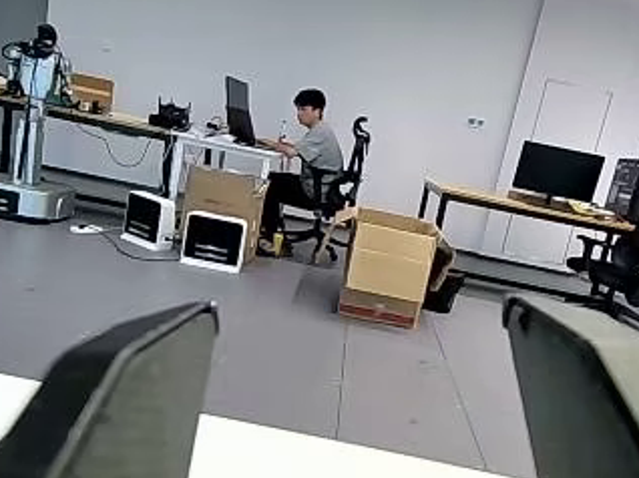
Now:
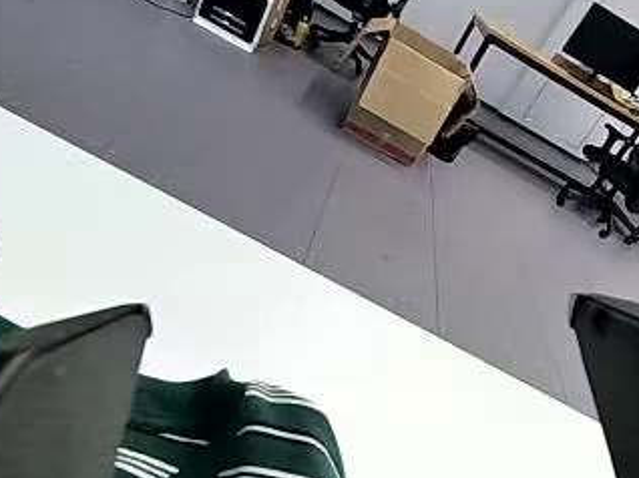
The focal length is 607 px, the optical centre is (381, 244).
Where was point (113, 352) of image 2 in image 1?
on the gripper
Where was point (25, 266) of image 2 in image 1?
out of view
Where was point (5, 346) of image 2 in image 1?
on the gripper
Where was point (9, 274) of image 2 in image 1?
out of view
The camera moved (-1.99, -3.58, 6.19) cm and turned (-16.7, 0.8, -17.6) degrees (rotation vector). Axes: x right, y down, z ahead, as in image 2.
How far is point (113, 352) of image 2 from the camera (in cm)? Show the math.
In image 1: it moves with the camera, so can't triangulate
Estimated depth ~ 8.7 cm
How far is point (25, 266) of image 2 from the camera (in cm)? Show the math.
In image 1: out of view, so can't triangulate
Estimated depth ~ 30.9 cm
